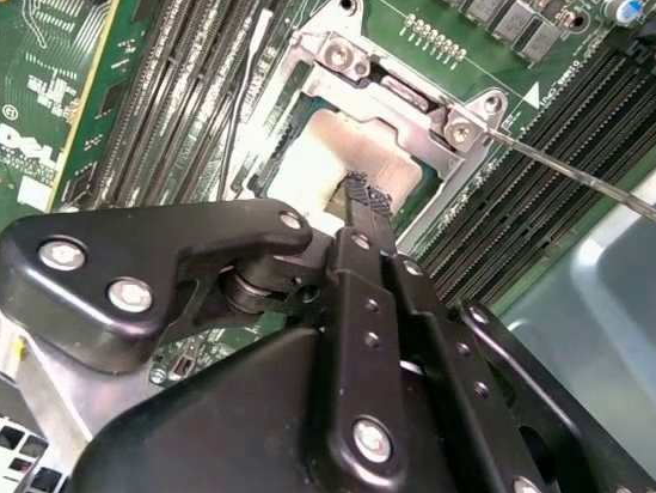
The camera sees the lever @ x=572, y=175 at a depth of 0.11 meters.
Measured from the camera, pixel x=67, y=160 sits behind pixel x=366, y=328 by 0.05 meters.
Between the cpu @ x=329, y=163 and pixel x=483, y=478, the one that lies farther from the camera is the cpu @ x=329, y=163.
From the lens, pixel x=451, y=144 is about 0.16 meters away.
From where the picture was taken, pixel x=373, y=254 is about 0.12 meters away.
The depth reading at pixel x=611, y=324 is 0.16 meters.
